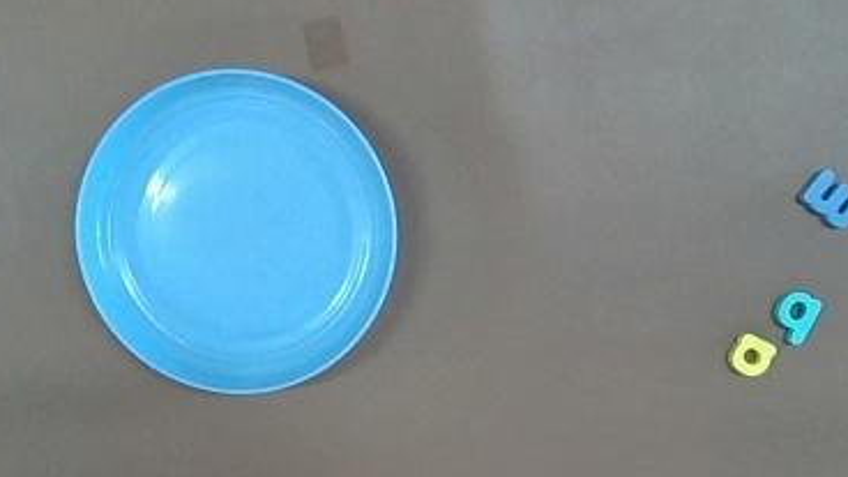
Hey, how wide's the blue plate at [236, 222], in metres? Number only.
0.195

